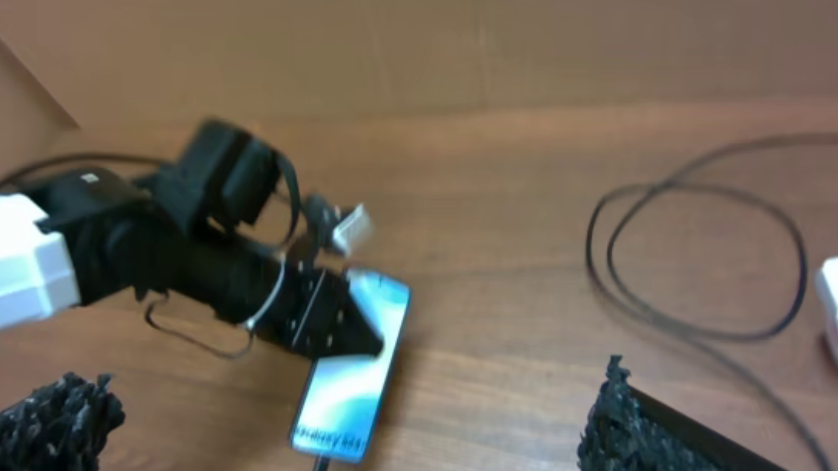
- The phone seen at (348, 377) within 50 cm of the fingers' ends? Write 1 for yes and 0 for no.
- 1
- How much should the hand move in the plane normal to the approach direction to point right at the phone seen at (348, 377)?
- left 0.5 cm, then down 23.9 cm
